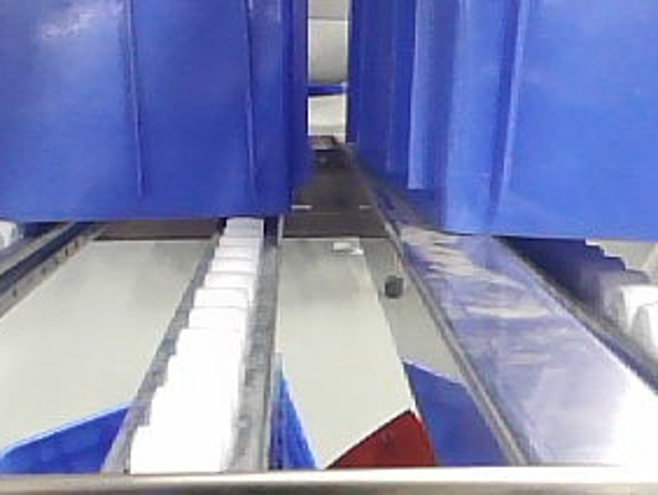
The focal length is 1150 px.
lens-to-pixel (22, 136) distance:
667 mm
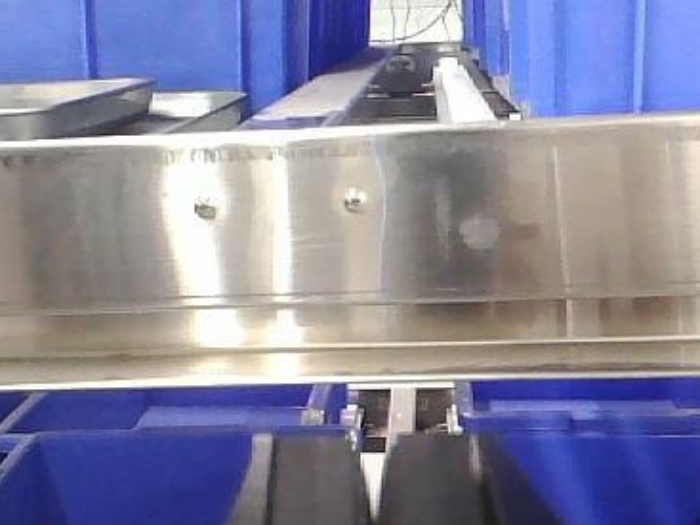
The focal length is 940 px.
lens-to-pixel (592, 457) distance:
928 mm
